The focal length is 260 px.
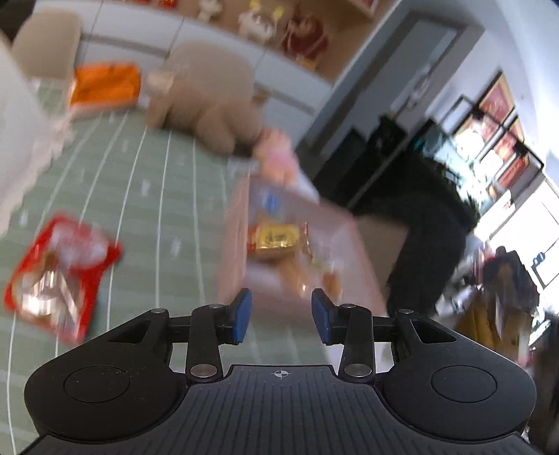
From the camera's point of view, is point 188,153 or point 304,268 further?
point 188,153

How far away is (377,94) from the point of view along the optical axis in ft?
8.133

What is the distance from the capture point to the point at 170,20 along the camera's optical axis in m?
0.762

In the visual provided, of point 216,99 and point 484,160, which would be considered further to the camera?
point 484,160

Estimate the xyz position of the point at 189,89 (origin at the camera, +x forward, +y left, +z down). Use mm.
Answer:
(407, 165, -260)

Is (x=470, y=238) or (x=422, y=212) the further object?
(x=470, y=238)

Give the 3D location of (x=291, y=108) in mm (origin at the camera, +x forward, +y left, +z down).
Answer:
(1256, -62, -640)

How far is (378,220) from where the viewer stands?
107.2cm

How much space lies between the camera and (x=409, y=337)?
0.072 m

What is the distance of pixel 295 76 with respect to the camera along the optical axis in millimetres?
1123

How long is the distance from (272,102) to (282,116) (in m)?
0.100

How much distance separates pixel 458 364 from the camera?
0.175 feet

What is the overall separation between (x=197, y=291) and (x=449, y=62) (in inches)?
100.08

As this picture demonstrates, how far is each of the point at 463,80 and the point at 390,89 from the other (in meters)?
0.906

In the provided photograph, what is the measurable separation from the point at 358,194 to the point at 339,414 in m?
2.402

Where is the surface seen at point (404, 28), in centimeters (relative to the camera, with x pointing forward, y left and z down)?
(203.1, -141.0, -229.4)

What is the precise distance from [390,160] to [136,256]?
2216mm

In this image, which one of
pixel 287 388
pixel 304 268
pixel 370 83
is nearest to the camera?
pixel 287 388

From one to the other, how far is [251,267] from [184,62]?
2.943 ft

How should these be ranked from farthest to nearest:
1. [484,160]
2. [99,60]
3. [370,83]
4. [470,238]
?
[370,83]
[484,160]
[470,238]
[99,60]

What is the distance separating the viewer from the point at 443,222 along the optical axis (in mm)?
846

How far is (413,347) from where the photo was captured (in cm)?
6.6

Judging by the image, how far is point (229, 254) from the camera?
11.42 inches
